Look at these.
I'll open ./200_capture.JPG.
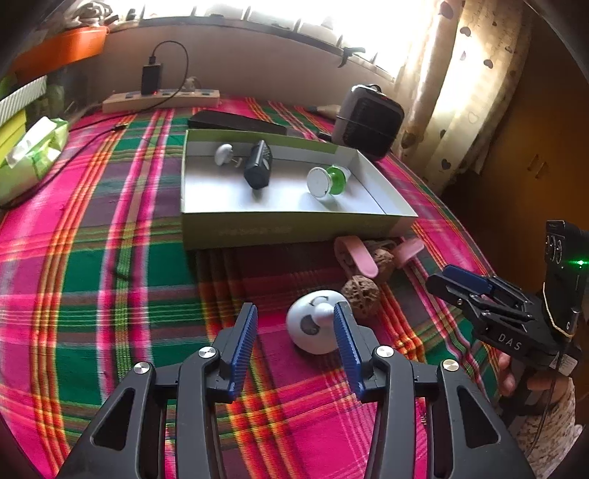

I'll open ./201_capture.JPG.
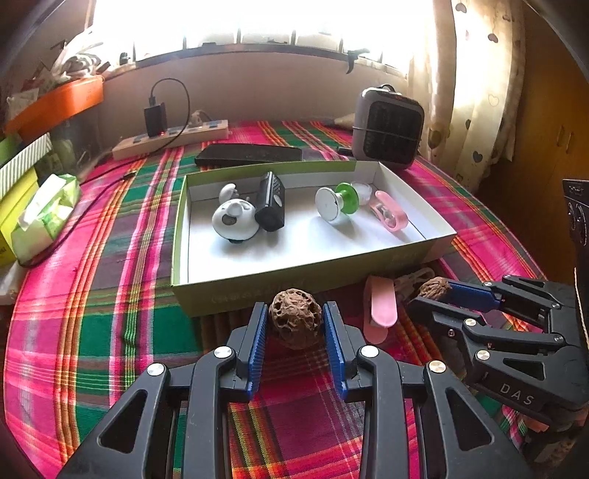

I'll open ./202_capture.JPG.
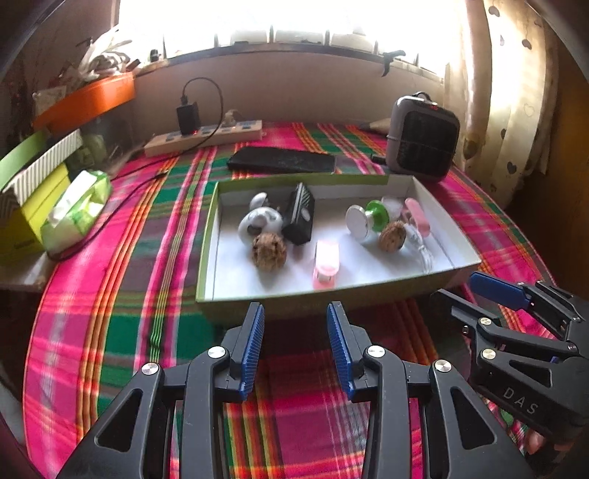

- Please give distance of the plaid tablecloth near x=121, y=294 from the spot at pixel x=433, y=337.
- 10.9 in
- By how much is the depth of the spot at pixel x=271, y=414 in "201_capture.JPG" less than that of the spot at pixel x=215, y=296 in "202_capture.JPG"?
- 2.6 in
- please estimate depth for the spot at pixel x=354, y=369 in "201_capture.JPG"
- 2.8 in
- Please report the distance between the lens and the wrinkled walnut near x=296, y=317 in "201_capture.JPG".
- 4.1 in
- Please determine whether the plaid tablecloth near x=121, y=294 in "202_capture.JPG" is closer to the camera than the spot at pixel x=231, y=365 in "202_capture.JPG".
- Nope
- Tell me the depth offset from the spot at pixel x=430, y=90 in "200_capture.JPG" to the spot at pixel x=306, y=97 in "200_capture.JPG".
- 6.1 in
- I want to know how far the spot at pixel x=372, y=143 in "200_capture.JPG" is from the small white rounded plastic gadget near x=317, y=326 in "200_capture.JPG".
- 14.2 in
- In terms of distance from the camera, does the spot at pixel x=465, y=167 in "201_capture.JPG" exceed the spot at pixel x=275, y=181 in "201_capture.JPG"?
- Yep
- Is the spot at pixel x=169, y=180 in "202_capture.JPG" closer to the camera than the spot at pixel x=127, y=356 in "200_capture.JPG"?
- Nope
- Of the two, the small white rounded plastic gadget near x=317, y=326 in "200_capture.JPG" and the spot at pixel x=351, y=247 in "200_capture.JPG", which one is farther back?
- The spot at pixel x=351, y=247 in "200_capture.JPG"
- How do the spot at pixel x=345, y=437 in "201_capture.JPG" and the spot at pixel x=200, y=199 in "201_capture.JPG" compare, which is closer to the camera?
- The spot at pixel x=345, y=437 in "201_capture.JPG"
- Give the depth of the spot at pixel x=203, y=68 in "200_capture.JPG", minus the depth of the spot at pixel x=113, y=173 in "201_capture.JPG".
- 4.2 in
